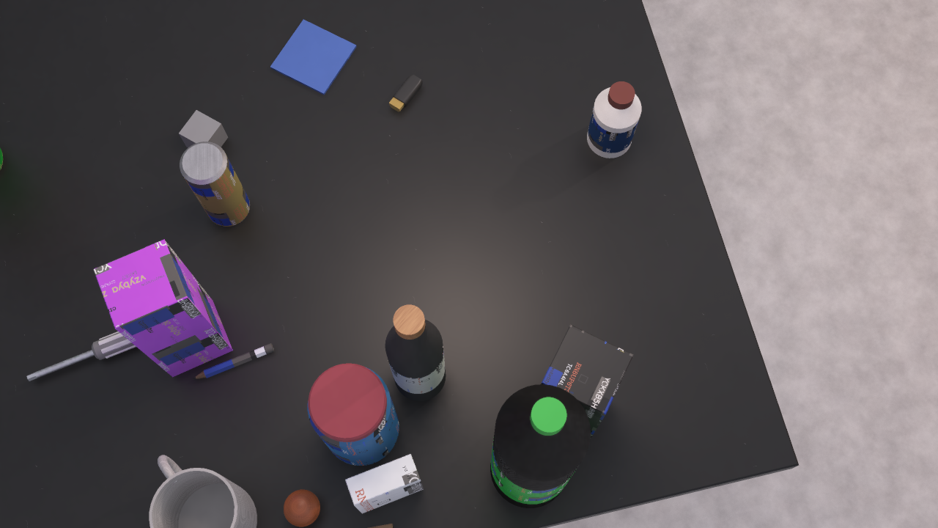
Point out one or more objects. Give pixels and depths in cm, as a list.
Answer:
- mug (199, 500): 113.8 cm
- bottle (538, 444): 88.7 cm

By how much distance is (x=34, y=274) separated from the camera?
1232mm

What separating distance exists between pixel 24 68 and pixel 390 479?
0.74 metres

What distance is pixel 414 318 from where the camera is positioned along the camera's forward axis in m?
0.97

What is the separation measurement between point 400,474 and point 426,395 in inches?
4.58

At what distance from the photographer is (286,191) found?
126.8 cm

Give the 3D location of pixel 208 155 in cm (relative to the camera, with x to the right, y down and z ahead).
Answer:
(-29.0, -12.1, 113.7)

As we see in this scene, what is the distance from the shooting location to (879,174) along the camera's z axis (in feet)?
7.27

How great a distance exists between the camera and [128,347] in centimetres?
118.8

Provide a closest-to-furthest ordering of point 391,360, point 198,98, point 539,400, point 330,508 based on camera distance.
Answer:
point 539,400 → point 391,360 → point 330,508 → point 198,98

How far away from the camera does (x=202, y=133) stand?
4.111 ft

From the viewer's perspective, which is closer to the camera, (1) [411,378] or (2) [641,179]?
(1) [411,378]

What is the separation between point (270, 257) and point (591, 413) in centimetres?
46.4

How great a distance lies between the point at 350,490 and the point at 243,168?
44.5 cm

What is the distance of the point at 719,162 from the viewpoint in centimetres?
222.7

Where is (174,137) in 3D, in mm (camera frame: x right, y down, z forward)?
(-374, -160, 1293)

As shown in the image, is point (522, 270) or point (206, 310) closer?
point (206, 310)

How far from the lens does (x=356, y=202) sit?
126.3 centimetres
